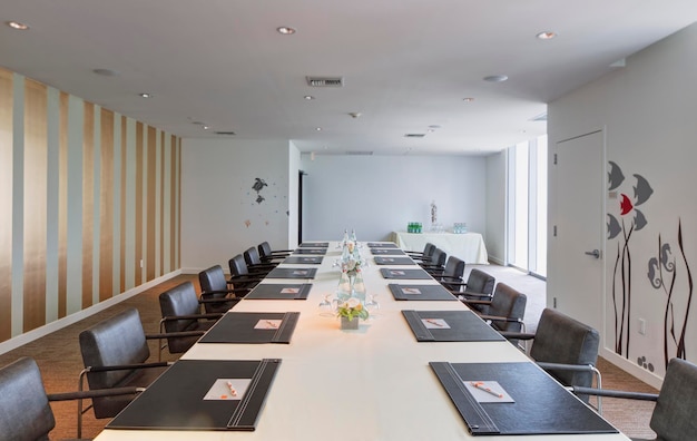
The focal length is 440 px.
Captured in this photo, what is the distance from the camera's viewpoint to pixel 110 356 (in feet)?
6.71

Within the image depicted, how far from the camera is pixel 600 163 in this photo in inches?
165

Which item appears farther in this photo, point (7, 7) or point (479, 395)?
point (7, 7)

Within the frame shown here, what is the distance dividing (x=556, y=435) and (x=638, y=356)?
10.3ft

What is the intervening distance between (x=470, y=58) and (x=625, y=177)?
1.70 meters

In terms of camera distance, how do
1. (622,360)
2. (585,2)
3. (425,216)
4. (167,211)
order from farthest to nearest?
1. (425,216)
2. (167,211)
3. (622,360)
4. (585,2)

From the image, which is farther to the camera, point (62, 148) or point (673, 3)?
point (62, 148)

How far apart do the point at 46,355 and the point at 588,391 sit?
441 cm

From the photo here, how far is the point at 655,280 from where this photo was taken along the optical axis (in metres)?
3.44

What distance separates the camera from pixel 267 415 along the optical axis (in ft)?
4.12

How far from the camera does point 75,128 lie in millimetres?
5133

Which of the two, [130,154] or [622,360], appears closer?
[622,360]

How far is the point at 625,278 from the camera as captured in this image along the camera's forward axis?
381 centimetres

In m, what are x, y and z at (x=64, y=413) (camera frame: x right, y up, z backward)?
(-1.89, -1.29, -2.93)

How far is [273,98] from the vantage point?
5.10m

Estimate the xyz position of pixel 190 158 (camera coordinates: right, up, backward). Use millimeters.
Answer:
(-3008, 1180, -8406)

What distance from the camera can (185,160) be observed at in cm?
840

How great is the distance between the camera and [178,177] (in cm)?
834

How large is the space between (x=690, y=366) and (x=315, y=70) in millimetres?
3478

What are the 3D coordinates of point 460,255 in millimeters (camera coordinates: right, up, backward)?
(2488, -780, -9789)

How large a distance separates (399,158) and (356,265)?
8.49 meters

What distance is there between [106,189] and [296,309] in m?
4.47

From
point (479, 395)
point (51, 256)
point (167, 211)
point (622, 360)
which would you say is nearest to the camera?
point (479, 395)
